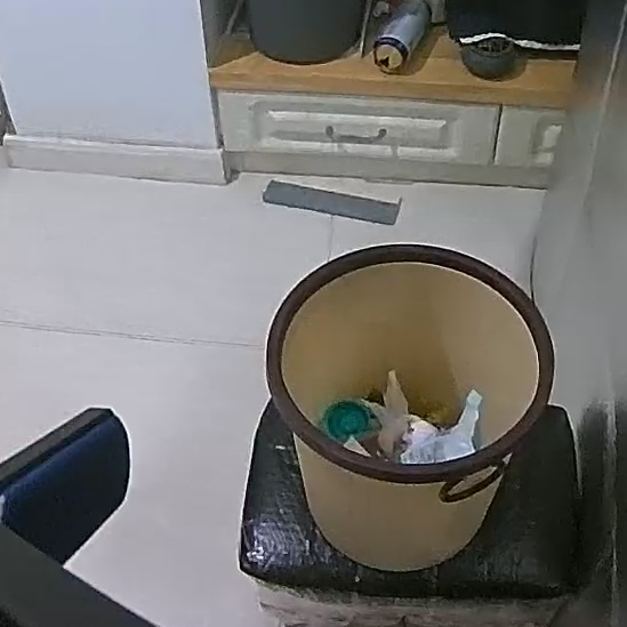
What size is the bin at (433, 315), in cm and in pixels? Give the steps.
Physical size ~ 30.4 cm
Opposite edges: (319, 528), (468, 257)
Apparent size = sqrt((468 - 319)**2 + (528 - 257)**2) = 309 px
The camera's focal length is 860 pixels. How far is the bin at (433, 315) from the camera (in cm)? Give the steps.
Depth = focal length * physical size / apparent size = 860 * 30.4 / 309 = 84.6 cm
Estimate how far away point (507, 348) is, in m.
0.791
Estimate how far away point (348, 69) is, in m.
1.433
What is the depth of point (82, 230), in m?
1.478
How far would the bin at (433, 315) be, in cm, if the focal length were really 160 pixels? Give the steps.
Depth = focal length * physical size / apparent size = 160 * 30.4 / 309 = 15.7 cm
